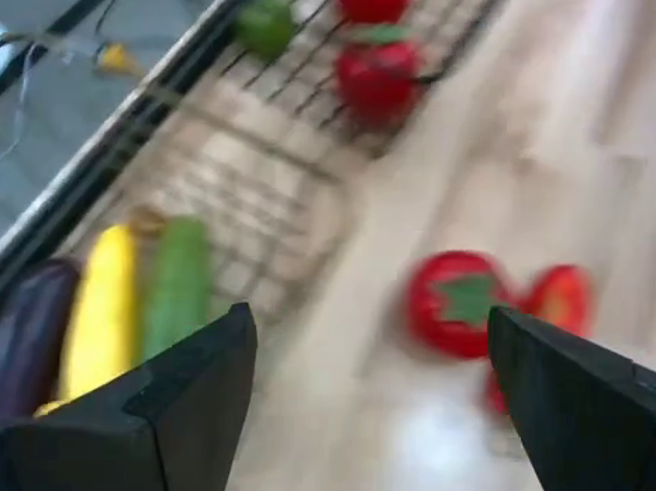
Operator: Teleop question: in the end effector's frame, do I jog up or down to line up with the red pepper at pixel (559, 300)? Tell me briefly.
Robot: The gripper should go down.
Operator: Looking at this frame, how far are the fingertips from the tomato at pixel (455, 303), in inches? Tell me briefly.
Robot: roughly 6.4 in
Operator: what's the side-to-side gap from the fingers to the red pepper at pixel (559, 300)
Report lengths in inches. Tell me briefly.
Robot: 5.4 in right, roughly.
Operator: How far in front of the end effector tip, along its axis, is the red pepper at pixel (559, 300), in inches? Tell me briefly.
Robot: 6.7 in more.
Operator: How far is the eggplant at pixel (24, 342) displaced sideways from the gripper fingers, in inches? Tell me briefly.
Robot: From here, 7.5 in left.
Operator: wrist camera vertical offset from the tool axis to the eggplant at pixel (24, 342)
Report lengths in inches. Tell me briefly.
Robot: Roughly 3.5 in down.
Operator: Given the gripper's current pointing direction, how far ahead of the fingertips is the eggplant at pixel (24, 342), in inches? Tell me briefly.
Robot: The eggplant at pixel (24, 342) is 5.2 in ahead.
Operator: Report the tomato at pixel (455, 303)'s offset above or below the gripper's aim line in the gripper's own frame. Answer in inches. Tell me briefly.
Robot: Move the gripper 2.5 in down.
